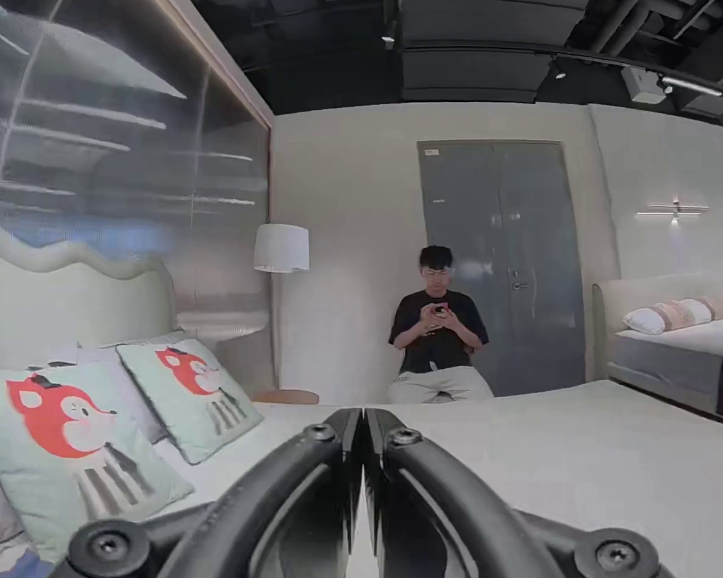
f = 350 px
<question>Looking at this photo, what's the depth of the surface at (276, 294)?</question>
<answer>119.4in</answer>
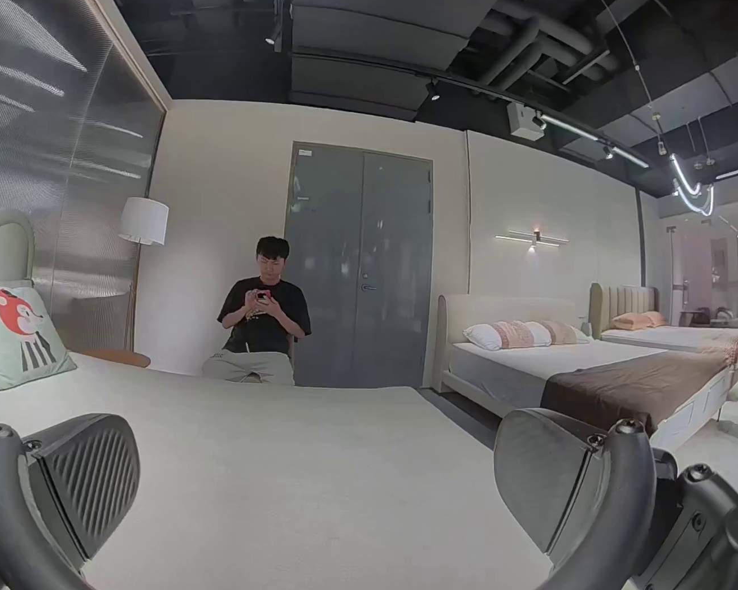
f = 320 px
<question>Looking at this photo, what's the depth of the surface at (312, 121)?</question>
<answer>112.7in</answer>
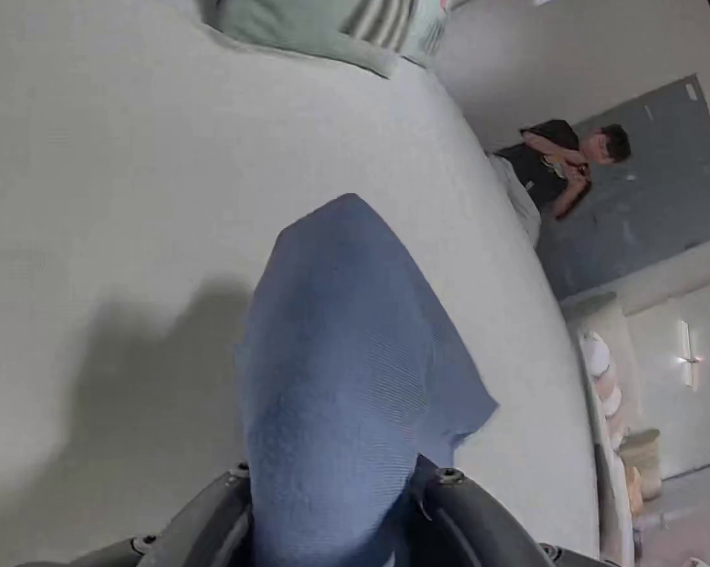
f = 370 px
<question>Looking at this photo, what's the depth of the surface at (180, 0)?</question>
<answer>8.5in</answer>
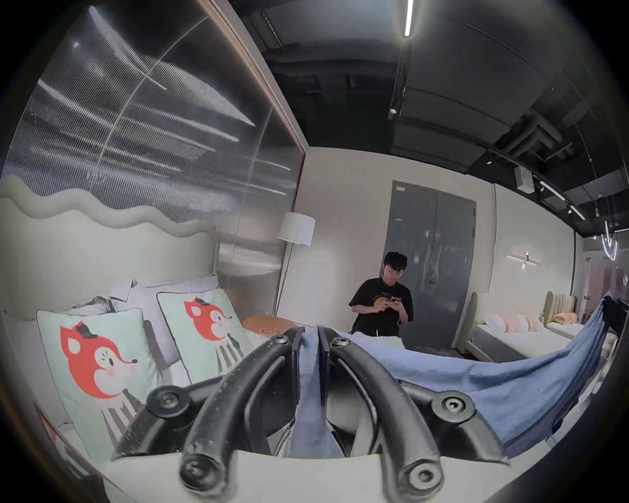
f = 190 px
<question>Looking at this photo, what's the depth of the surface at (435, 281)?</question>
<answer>90.2in</answer>
